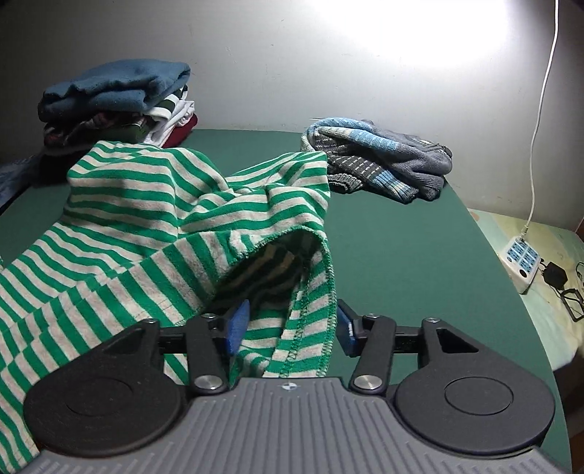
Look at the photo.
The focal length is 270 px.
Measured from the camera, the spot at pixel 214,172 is 11 inches away.
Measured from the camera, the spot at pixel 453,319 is 8 inches away.
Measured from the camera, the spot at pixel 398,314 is 8 inches away.
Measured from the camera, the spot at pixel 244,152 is 17 inches away.
